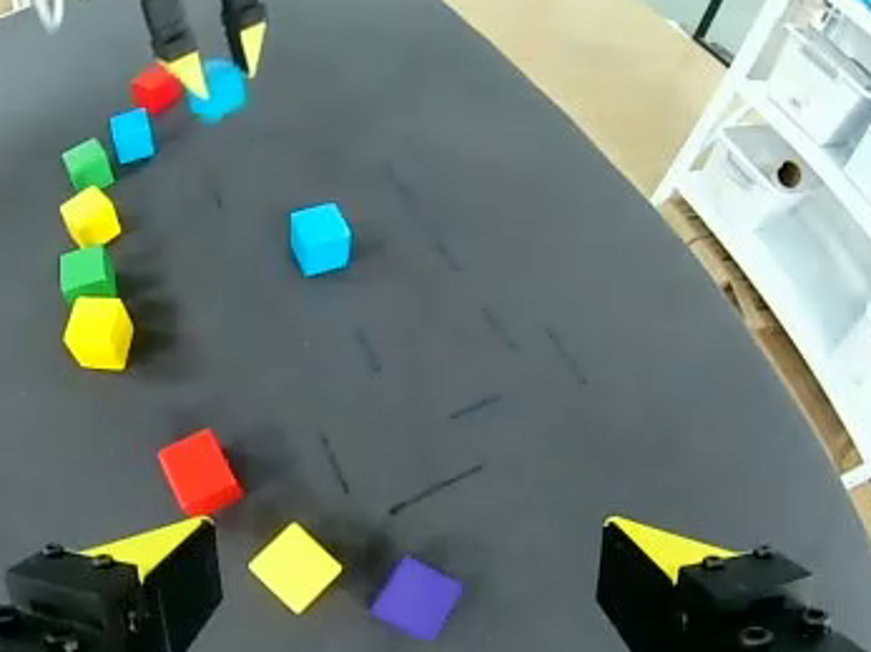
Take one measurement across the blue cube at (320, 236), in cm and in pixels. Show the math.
True size ~ 4.1 cm
Endpoints: (313, 206), (328, 269)
Size in pixels = sqrt((328 - 313)**2 + (269 - 206)**2) = 65 px
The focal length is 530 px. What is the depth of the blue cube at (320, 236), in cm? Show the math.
Depth = focal length * true size / size in pixels = 530 * 4.1 / 65 = 33.4 cm
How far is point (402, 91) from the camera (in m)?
0.460
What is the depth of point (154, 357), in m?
0.281
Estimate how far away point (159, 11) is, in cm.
23.4
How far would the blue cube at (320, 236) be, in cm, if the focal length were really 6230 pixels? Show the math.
Depth = focal length * true size / size in pixels = 6230 * 4.1 / 65 = 393.0 cm
